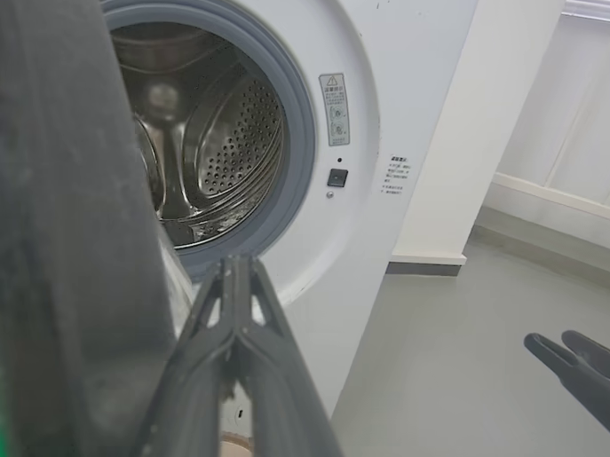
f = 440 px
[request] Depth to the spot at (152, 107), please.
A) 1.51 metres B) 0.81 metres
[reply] B) 0.81 metres
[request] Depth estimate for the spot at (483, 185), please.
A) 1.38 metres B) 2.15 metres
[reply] A) 1.38 metres
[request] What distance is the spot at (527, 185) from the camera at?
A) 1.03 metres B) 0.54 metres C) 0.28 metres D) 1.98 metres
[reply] D) 1.98 metres
